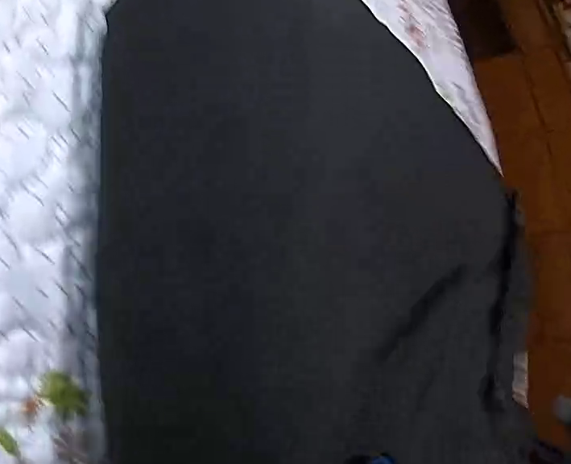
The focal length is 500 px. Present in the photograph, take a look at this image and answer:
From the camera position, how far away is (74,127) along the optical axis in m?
0.139

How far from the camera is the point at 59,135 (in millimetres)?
133

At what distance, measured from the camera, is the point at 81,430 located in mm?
112

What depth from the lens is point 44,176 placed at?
0.408ft

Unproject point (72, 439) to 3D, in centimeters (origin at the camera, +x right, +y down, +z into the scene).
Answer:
(-5.3, 5.3, 11.0)

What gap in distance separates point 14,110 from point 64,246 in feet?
0.139

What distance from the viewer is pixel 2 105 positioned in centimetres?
11.8

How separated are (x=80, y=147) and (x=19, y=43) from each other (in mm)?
39

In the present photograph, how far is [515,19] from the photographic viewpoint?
1790 millimetres

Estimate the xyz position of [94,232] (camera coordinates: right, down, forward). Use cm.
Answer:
(-5.4, -0.1, 13.4)

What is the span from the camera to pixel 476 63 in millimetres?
1882

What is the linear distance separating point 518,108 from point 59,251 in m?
1.983

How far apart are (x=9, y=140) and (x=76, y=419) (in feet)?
0.255

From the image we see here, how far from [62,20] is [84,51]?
0.014 meters

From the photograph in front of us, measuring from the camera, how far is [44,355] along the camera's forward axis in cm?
10.8

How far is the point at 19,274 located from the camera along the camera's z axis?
0.109 metres

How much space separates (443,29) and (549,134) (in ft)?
4.106

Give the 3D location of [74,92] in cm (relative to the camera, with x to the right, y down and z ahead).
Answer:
(-6.4, -4.7, 14.2)
